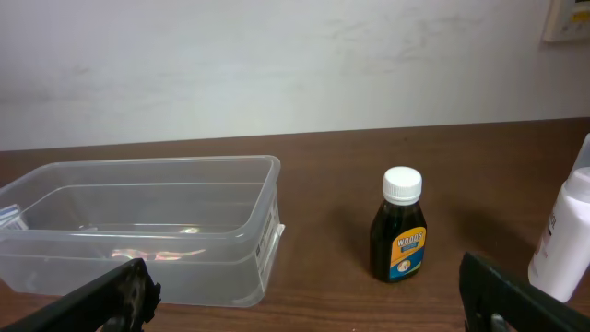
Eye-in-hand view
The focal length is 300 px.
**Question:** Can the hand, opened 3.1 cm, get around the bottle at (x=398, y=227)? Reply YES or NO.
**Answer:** NO

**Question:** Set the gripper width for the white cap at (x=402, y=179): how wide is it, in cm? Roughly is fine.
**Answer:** 3 cm

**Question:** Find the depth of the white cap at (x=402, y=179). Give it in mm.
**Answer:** 243 mm

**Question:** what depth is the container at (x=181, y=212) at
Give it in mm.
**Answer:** 390 mm

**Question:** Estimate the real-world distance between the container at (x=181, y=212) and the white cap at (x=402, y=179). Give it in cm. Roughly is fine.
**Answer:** 28 cm

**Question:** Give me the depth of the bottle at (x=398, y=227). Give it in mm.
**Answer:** 253 mm

